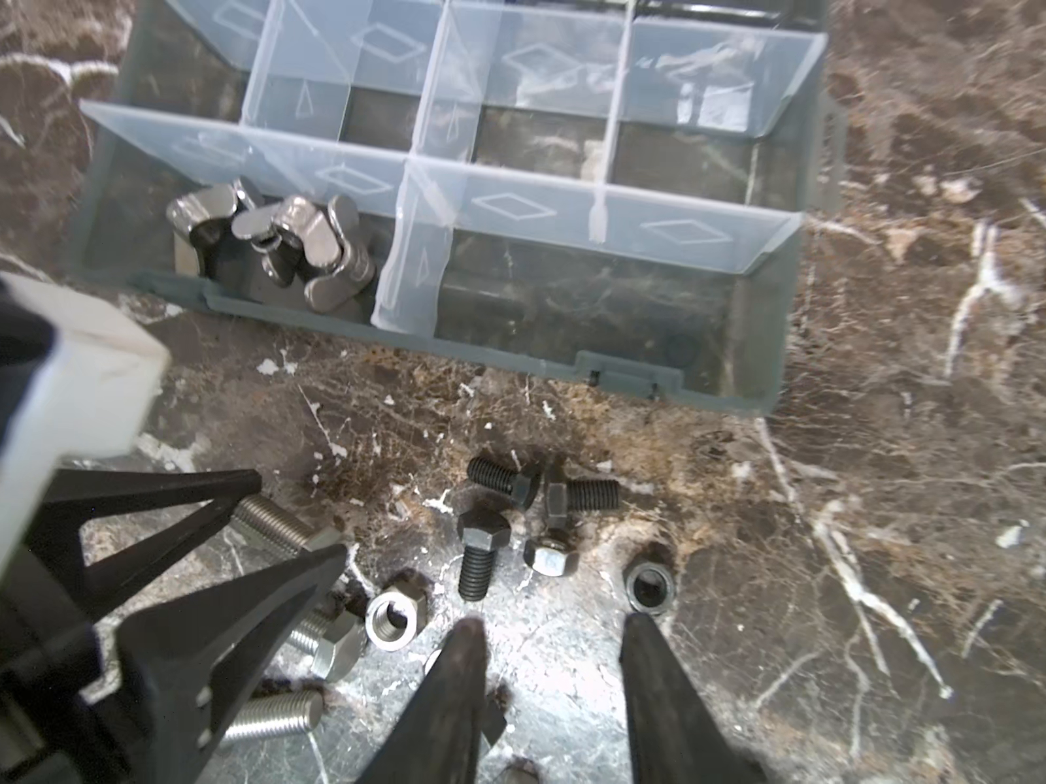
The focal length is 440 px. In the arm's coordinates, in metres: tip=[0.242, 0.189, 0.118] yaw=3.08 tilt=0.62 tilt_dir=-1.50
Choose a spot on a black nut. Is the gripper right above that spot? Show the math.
Black nut: at (650, 587)
Going straight down, the gripper lands at: (578, 544)
Error right in the picture ≈ 0.031 m
Error up in the picture ≈ -0.015 m
Picture right, in the arm's axes = (cos(yaw), sin(yaw)) = (cos(3.08), sin(3.08)) = (-0.998, 0.062)
Picture up, in the arm's axes = (-sin(yaw), cos(yaw)) = (-0.062, -0.998)
Move = error right * picture right + error up * picture up = 0.031 * (-0.998, 0.062) + (-0.015) * (-0.062, -0.998) = (-0.030, 0.017) m
Goal = tip + move = (0.242, 0.189) + (-0.030, 0.017) = (0.212, 0.206) m
Distance to move = sqrt((-0.030)^2 + 0.017^2) = 0.034 m
Lined up (within 0.02 m)? 0.034 >= 0.02, so no
